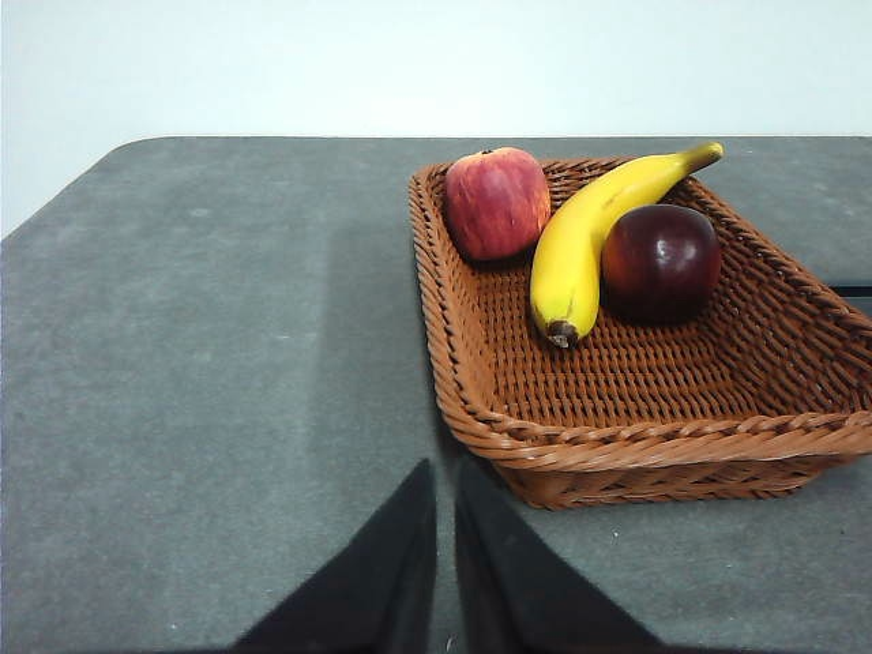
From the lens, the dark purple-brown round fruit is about 0.334 metres away.
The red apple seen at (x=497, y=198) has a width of 0.068 metres.
